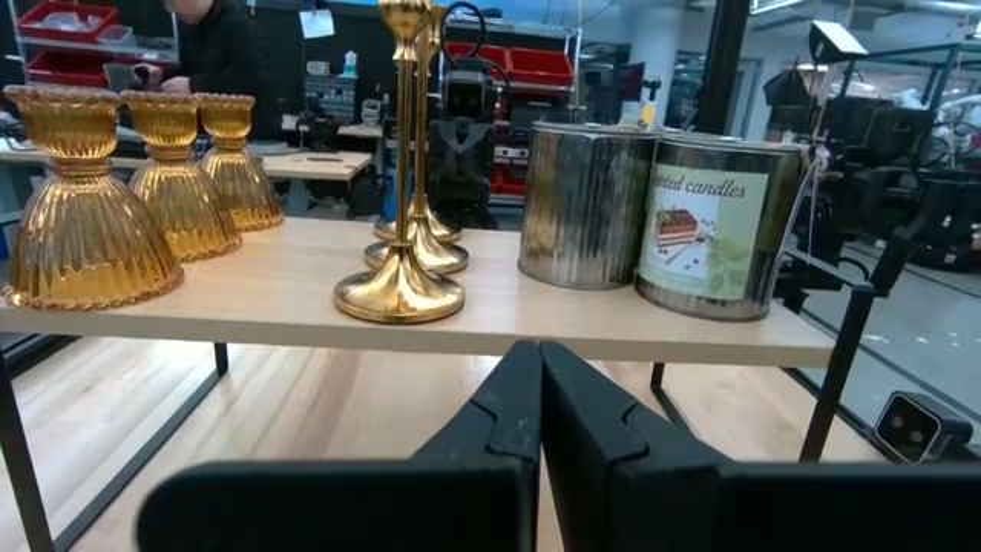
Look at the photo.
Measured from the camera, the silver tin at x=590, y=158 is 0.273 m away.
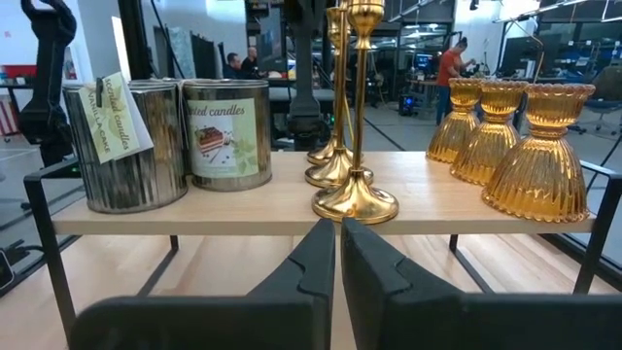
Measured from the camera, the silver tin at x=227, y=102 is 0.257 m away.
